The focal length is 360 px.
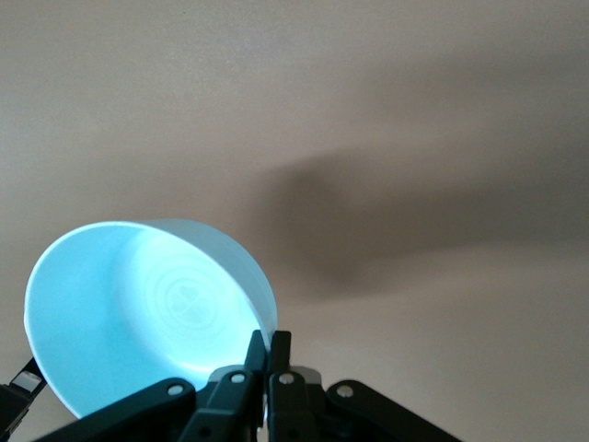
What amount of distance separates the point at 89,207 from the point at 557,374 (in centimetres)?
42.7

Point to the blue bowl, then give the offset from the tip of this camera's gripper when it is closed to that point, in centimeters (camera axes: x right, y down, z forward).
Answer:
(139,304), offset (-7.6, -1.5, 3.1)

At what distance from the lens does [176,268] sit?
187mm

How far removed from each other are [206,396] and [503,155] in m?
0.224

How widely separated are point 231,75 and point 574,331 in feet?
1.050

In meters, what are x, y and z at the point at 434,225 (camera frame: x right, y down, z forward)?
(0.101, 0.002, 0.260)

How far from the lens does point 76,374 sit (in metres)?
0.168

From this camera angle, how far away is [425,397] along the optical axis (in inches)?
13.03

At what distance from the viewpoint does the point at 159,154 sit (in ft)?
0.932

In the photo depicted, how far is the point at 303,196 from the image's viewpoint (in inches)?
10.75

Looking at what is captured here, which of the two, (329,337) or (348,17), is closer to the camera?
(348,17)

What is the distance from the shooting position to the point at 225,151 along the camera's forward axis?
0.889 ft

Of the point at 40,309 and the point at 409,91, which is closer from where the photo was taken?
the point at 40,309

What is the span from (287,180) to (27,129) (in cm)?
23.1

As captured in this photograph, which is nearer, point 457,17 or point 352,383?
point 352,383

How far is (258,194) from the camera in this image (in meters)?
0.281

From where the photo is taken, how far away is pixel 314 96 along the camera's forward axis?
241mm

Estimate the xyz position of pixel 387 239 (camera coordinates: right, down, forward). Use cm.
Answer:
(7.0, 1.3, 27.3)
